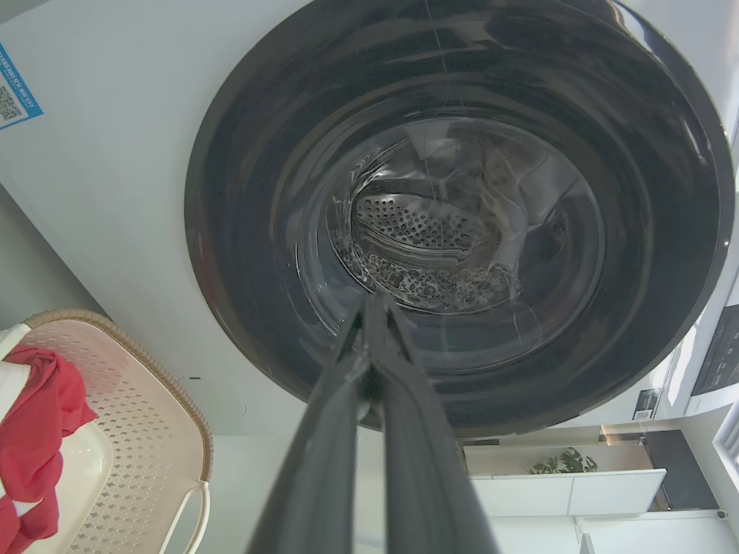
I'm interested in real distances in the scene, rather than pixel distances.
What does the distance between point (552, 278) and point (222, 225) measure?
0.331 metres

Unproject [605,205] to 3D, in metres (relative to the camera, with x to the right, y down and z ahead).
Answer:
(0.198, -0.060, 0.311)

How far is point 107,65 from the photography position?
314mm

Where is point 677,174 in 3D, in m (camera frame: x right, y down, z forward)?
(0.233, -0.078, 0.275)

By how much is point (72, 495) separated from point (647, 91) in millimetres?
702

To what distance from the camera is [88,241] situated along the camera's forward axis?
1.362 ft

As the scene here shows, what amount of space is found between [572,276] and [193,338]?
450 mm

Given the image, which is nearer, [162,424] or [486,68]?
[486,68]

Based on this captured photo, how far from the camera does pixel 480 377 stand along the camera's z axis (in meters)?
0.459

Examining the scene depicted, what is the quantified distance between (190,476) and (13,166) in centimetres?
41.4

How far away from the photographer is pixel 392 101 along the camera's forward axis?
11.74 inches

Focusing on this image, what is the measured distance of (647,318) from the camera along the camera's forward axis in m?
0.343

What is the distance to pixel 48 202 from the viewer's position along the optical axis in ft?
1.292

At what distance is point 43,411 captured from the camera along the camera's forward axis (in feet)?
1.067

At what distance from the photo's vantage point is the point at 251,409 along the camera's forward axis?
1.791 ft

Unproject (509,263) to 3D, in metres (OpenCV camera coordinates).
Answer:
(0.148, -0.014, 0.394)

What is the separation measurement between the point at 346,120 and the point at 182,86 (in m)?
0.144

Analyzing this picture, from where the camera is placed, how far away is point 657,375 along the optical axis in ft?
1.450

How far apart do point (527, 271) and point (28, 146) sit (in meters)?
0.524

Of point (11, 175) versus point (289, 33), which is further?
point (11, 175)

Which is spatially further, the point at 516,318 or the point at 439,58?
the point at 516,318
